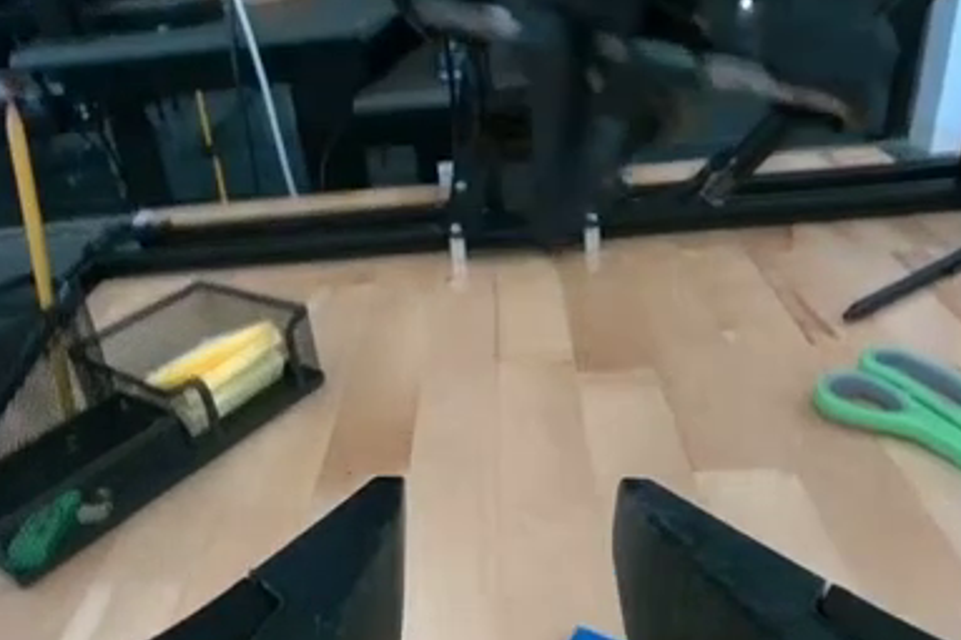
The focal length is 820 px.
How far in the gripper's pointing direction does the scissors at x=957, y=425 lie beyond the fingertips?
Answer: 26.2 cm
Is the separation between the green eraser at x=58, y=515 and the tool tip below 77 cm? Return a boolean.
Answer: true
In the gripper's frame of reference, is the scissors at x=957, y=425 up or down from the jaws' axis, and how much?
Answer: down 10.2 cm
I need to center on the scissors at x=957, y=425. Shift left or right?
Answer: right
